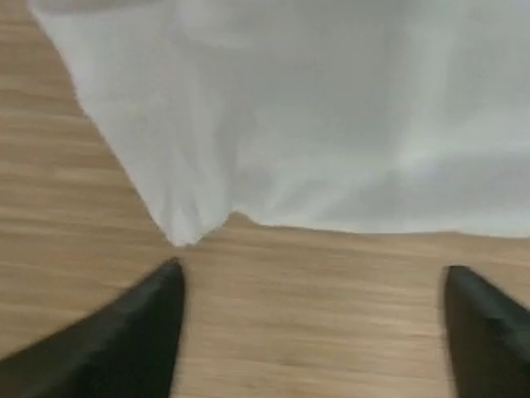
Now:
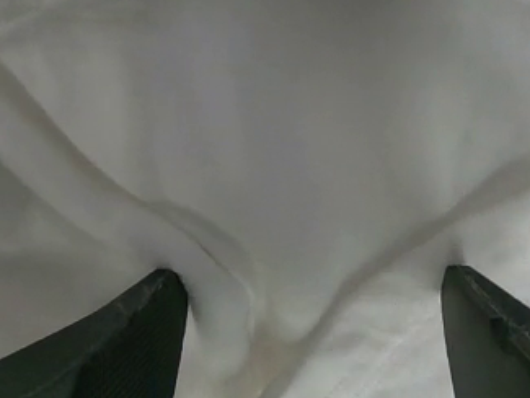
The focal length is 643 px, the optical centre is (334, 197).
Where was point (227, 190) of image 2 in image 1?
out of view
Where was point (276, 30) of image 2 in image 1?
out of view
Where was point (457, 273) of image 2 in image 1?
on the gripper
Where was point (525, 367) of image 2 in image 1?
on the gripper
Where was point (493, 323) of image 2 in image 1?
on the gripper
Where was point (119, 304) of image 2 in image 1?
on the gripper
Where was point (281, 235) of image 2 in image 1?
out of view
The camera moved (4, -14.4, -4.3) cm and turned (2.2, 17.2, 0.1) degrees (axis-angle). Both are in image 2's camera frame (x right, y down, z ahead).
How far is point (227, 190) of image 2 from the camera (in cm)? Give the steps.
Same point in image 1: out of view, so can't triangulate
Estimated depth ≈ 15.0 cm
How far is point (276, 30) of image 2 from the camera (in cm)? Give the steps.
Same point in image 1: out of view, so can't triangulate
Estimated depth ≈ 13.9 cm
